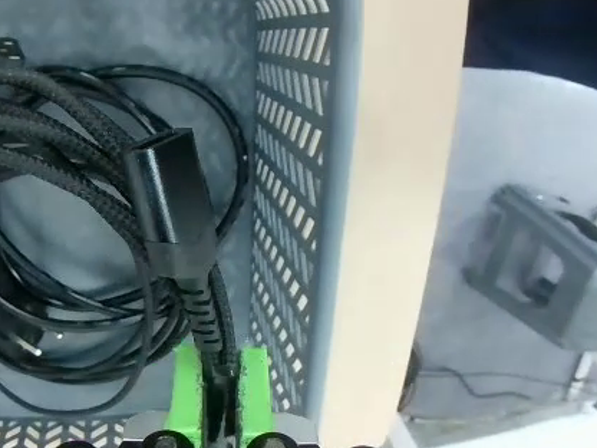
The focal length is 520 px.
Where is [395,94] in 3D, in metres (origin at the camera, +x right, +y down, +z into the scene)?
(0.059, -0.079, 0.307)

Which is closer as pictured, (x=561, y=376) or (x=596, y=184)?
(x=596, y=184)

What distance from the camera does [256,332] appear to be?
32.3cm

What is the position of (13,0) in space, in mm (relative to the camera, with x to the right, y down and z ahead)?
(-148, -119, 228)

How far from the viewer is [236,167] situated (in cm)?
29.7

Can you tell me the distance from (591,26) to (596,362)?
169.1cm

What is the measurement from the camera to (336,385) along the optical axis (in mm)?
386

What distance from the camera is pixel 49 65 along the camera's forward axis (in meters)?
0.246

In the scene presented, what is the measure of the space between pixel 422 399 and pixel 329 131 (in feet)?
5.334

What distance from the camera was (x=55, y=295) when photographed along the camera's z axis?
283 millimetres

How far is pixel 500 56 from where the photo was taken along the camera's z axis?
78.4 centimetres

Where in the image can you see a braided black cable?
[27,171]

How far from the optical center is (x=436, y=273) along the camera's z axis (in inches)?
55.88

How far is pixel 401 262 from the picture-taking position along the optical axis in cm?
35.6

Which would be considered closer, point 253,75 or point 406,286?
point 253,75

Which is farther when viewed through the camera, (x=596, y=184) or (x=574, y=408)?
(x=574, y=408)

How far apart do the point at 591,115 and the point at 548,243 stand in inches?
17.97

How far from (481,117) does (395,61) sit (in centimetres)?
107.0
